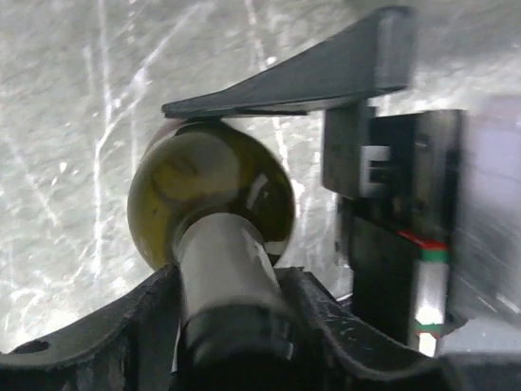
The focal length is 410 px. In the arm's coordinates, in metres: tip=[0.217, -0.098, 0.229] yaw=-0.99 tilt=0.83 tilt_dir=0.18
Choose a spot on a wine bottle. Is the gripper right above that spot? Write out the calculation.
Wine bottle: pixel (210, 197)
Going straight down, the gripper lands at: (142, 207)
Error right in the picture ≈ -0.003 m
Error up in the picture ≈ 0.025 m
Picture right, in the arm's axes = (cos(yaw), sin(yaw)) = (cos(-0.99), sin(-0.99)) = (0.549, -0.836)
Picture up, in the arm's axes = (-sin(yaw), cos(yaw)) = (0.836, 0.549)
Move = error right × picture right + error up × picture up = -0.003 × (0.549, -0.836) + 0.025 × (0.836, 0.549) = (0.019, 0.016) m
Target = tip + move = (0.217, -0.098) + (0.019, 0.016) = (0.236, -0.082) m
Distance to move = √(0.019² + 0.016²) = 0.025 m
Lined up (within 0.02 m)? 0.025 ≥ 0.02, so no
